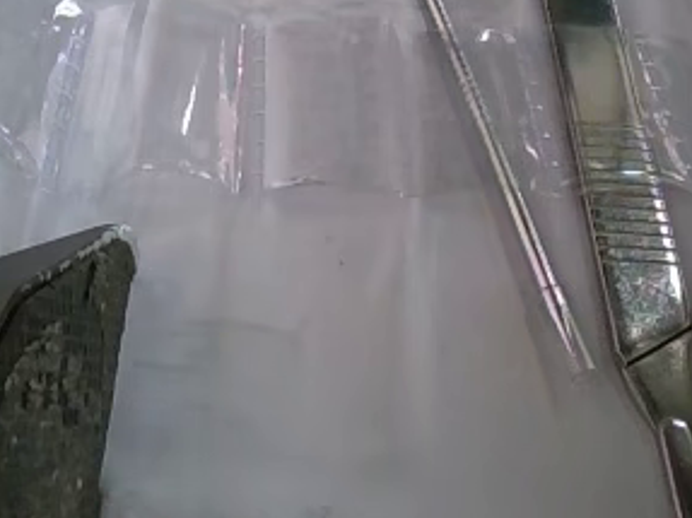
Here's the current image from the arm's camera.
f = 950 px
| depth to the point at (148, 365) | 9.7 cm. |
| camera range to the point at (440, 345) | 9.8 cm. |
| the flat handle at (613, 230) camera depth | 10.5 cm. |
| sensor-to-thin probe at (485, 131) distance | 11.3 cm. |
